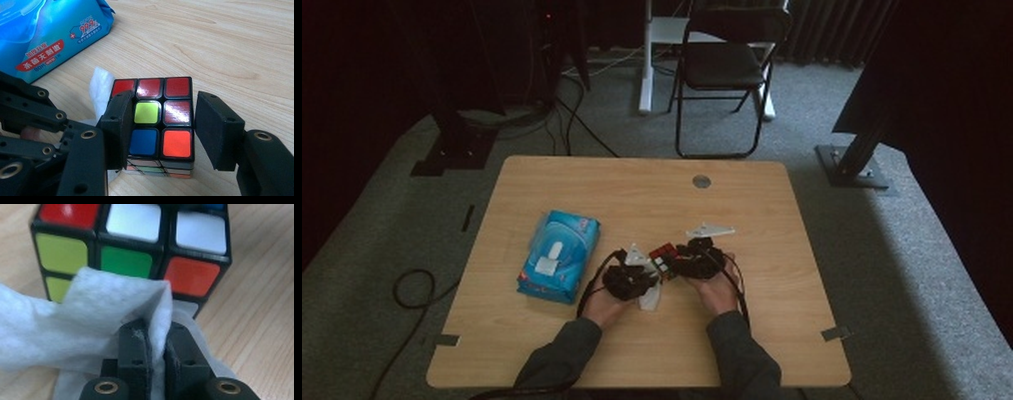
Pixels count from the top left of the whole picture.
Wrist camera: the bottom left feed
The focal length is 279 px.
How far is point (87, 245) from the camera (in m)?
0.079
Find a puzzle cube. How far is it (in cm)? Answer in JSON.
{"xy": [129, 241], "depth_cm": 7.7}
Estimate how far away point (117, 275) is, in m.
0.080
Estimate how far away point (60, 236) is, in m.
0.077
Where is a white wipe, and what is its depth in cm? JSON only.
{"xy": [38, 326], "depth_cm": 9.7}
